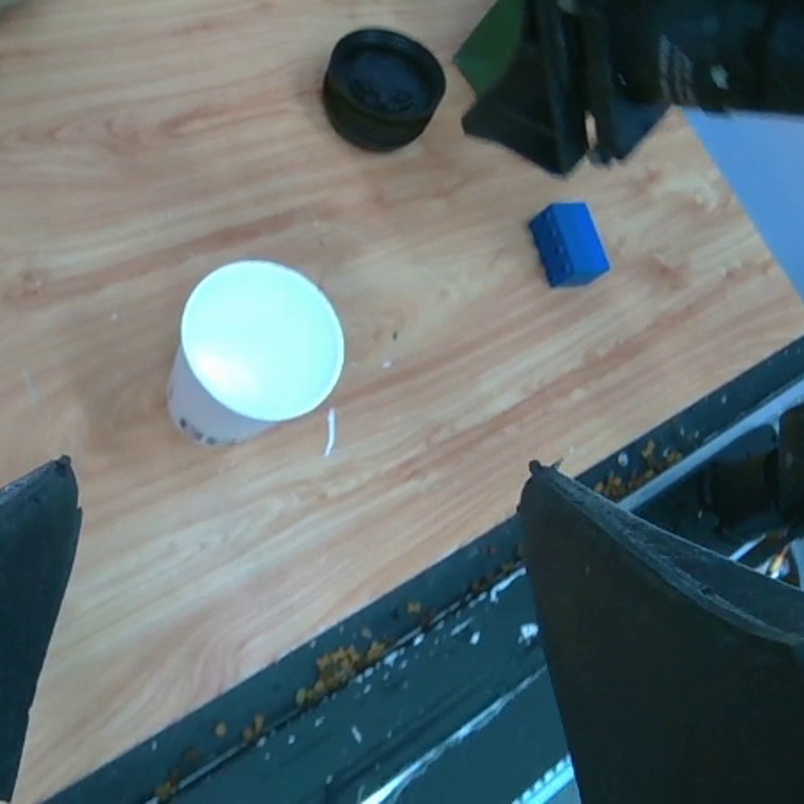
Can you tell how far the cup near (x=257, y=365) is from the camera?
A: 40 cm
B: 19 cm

A

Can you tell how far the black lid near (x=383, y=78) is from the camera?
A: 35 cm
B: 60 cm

B

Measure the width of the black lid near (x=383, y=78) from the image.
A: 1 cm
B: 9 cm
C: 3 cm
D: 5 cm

B

